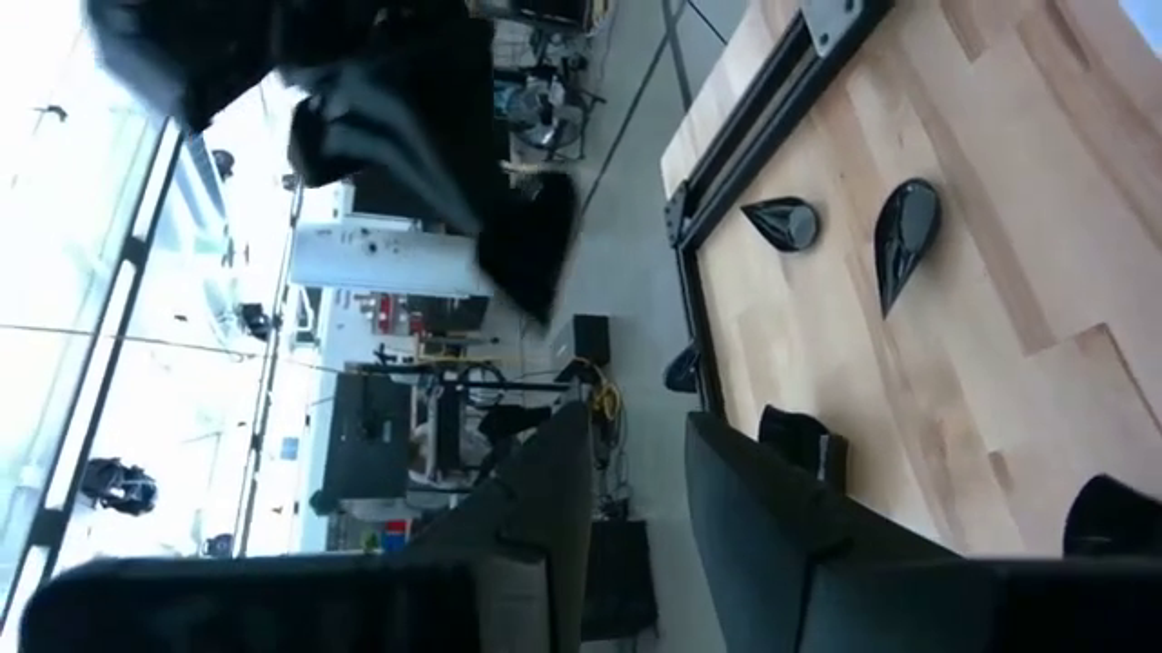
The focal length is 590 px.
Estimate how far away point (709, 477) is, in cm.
8.8
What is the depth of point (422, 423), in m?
3.336
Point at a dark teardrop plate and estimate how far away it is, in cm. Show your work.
Position in the image: (910, 216)
Edges: (879, 283), (929, 184)
Apparent span = sqrt((929 - 879)^2 + (283 - 184)^2) = 111 px
True span ≈ 7.2 cm
Distance from the camera = focal length * true span / apparent span = 590 * 7.2 / 111 = 38.3 cm
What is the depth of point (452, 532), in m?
0.062
